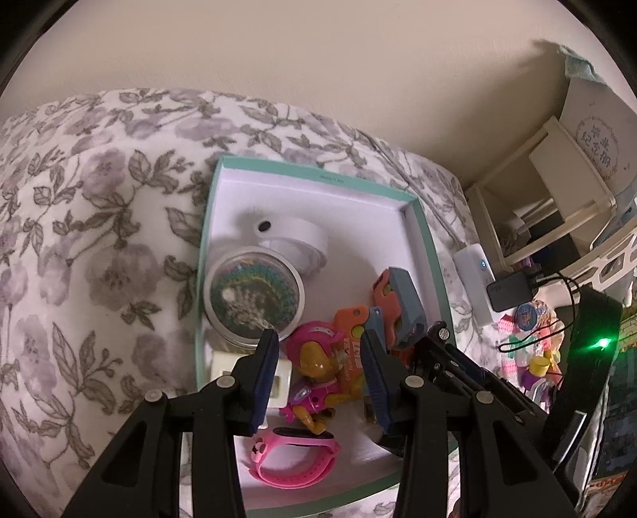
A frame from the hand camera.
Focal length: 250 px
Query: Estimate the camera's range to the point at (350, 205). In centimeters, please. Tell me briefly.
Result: The camera sees the point at (350, 205) at a depth of 26.2 cm.
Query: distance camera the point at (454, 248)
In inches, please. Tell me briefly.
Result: The distance between the lens and the point at (454, 248) is 12.7 in.
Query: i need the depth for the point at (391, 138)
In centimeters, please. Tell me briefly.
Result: The camera is separated from the point at (391, 138) by 37.6 cm.
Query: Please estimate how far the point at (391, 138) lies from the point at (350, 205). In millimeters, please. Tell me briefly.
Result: The Euclidean distance from the point at (391, 138) to the point at (350, 205) measures 224 mm.
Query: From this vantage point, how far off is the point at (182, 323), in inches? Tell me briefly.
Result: The point at (182, 323) is at a depth of 6.4 in.
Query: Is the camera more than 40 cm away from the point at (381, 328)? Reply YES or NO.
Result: NO
